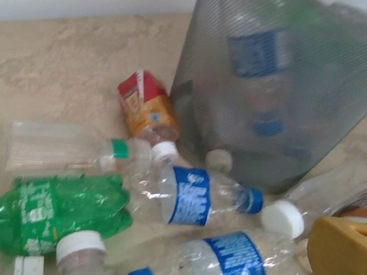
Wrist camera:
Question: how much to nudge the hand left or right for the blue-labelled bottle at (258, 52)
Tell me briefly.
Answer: Just about 110 mm right.

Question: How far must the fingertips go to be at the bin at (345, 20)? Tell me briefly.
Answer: 244 mm.

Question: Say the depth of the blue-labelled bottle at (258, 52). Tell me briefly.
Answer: About 307 mm from the camera.

